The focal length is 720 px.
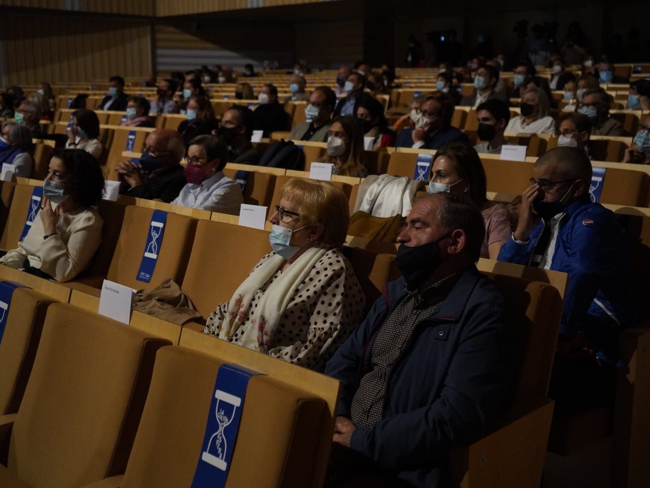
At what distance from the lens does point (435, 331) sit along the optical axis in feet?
5.21

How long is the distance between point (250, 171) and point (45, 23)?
1331cm

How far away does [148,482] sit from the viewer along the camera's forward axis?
1.41 m

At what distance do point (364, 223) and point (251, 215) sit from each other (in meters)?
0.49

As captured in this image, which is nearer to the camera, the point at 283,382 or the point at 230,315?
the point at 283,382

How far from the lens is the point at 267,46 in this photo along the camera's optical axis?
1855 centimetres

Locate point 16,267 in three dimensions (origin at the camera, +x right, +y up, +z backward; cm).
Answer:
(-133, -10, -312)

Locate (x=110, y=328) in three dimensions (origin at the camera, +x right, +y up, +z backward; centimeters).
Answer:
(-48, -19, -161)

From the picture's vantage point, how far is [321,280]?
1978 millimetres

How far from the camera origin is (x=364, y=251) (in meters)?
2.09

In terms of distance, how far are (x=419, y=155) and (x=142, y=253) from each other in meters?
1.57

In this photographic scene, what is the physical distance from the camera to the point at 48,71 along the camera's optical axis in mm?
15487

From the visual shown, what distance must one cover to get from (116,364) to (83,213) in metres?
1.70

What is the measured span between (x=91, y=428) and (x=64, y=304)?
351 millimetres

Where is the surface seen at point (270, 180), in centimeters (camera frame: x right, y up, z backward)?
(-27, 32, -363)

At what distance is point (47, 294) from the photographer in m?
2.00

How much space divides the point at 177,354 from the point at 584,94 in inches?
172

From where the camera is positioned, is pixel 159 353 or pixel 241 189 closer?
pixel 159 353

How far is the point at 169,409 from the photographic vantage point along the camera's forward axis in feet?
4.64

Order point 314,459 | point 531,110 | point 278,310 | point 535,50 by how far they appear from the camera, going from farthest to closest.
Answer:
point 535,50
point 531,110
point 278,310
point 314,459

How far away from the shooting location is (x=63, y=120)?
27.8 feet

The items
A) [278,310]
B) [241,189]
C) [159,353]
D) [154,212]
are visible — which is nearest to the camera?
[159,353]

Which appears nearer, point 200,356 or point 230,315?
point 200,356
